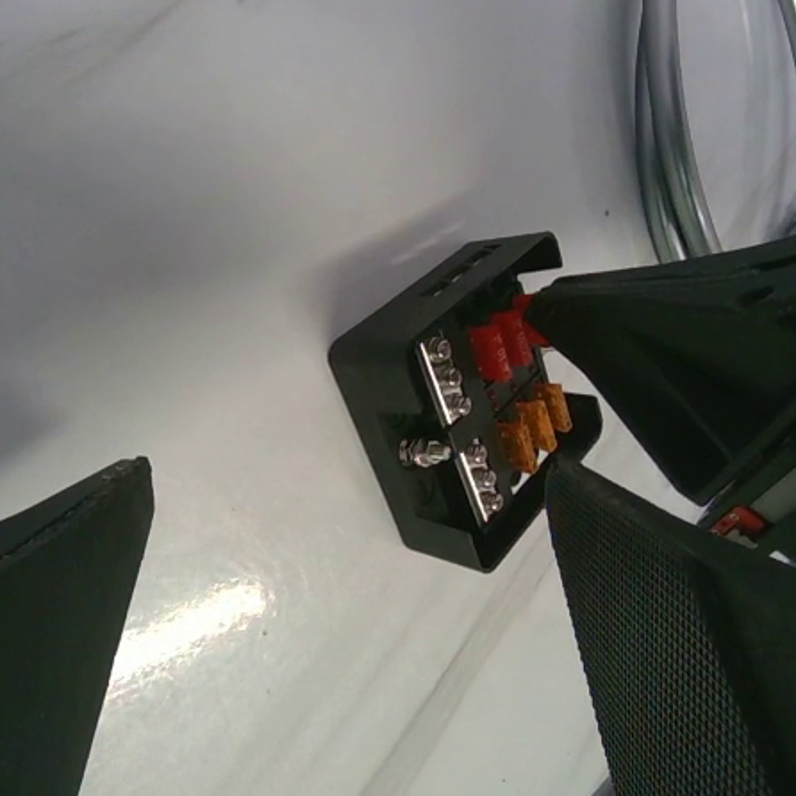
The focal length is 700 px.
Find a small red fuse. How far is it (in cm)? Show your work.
Location: (488, 345)
Endpoints: (482, 325), (498, 381)
Size in the image = √((498 - 482)² + (381 - 325)²) = 58 px
Real size ≈ 1.9 cm
Distance from the camera = focal length · real size / size in the image = 700 · 1.9 / 58 = 22.9 cm
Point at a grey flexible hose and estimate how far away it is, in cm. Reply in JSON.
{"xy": [675, 206], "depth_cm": 33.9}
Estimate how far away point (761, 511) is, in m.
0.174
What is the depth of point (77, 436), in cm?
16.6
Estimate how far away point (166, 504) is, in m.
0.183
